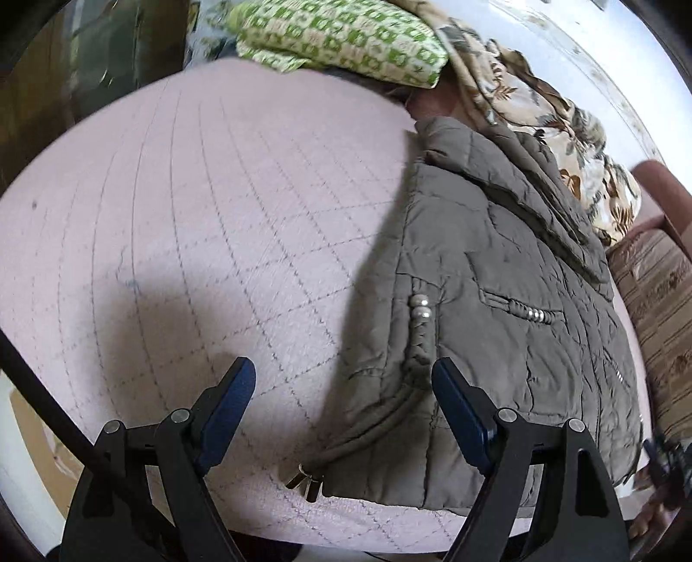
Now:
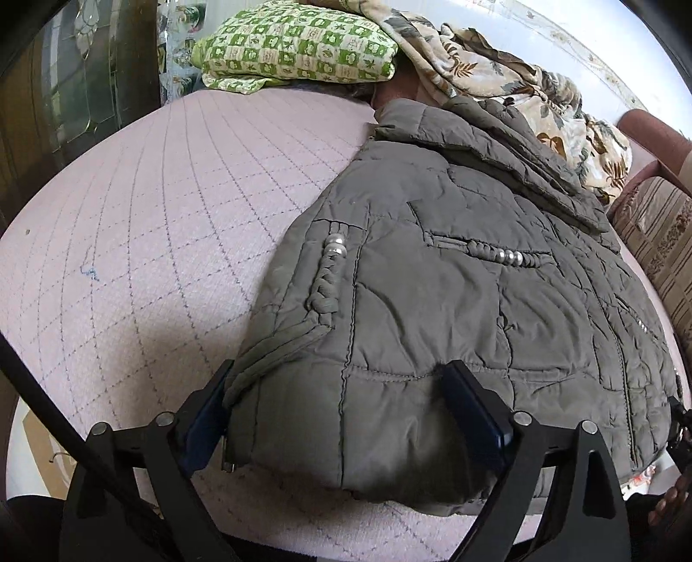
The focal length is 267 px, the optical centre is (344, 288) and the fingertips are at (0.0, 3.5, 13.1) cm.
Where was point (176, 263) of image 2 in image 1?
[248, 290]
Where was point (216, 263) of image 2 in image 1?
[295, 297]
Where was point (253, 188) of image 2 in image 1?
[315, 203]
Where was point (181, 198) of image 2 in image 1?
[235, 201]
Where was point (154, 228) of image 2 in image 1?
[209, 236]
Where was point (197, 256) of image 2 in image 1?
[271, 285]
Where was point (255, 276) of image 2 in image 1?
[337, 316]
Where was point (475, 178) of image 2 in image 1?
[511, 225]
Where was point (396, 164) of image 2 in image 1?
[453, 207]
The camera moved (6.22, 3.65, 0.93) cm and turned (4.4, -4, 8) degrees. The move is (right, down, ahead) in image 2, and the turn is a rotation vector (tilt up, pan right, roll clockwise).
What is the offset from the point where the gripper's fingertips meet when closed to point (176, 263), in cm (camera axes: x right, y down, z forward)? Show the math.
In image 1: (248, 290)
Lens distortion: too large to triangulate
Depth ≈ 14.6 cm
Right of the camera ≈ -10.8 cm
Down from the camera ≈ -1.7 cm
From the fingertips = (right, down, depth) - fingertips = (-10.8, -1.7, 14.6) - (0.0, 3.5, 13.1) = (-10.8, -5.2, 1.5) cm
If I closed now, would that point be between the fingertips? no
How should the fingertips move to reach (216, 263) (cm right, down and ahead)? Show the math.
In image 1: (295, 297)
Lens distortion: too large to triangulate
Depth ≈ 15.1 cm
Right of the camera ≈ -8.0 cm
Down from the camera ≈ -1.5 cm
From the fingertips = (right, down, depth) - fingertips = (-8.0, -1.5, 15.1) - (0.0, 3.5, 13.1) = (-8.0, -5.0, 2.0) cm
If I closed now, would that point be between the fingertips? no
